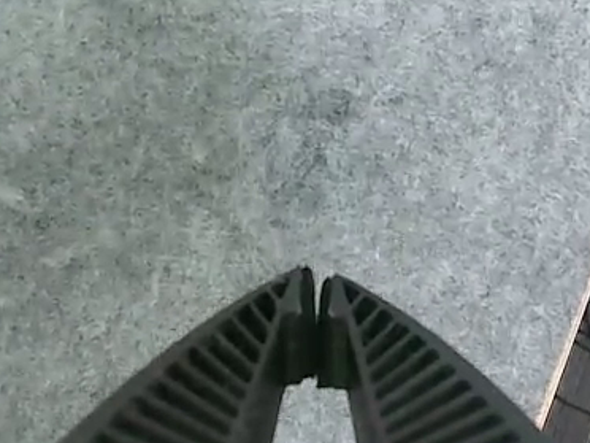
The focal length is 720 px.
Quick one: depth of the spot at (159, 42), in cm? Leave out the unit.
22.2
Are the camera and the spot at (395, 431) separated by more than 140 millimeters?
No.
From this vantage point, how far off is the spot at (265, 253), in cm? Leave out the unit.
21.7
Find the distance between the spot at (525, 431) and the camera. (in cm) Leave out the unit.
9.1
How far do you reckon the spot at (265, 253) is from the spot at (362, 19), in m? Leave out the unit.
0.083
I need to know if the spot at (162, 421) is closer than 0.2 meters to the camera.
Yes.
